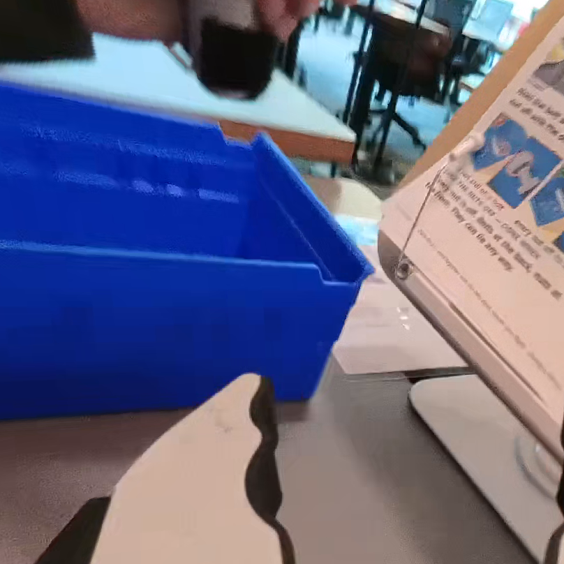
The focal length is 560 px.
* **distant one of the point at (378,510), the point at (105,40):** The point at (105,40).
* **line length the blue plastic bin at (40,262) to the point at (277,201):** 207mm.
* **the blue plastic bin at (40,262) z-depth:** 279mm.
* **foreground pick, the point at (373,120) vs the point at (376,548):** The point at (376,548).
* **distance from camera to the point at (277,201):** 453mm.
